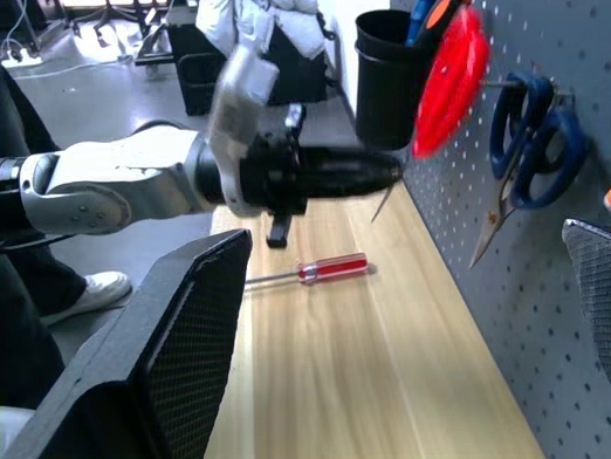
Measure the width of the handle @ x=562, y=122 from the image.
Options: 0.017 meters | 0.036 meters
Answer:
0.036 meters
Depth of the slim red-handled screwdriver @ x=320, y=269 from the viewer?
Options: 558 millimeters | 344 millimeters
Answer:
558 millimeters
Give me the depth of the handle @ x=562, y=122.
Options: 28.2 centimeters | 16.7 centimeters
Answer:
28.2 centimeters
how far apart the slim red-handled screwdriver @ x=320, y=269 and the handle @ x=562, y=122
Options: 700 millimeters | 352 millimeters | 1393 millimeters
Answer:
352 millimeters
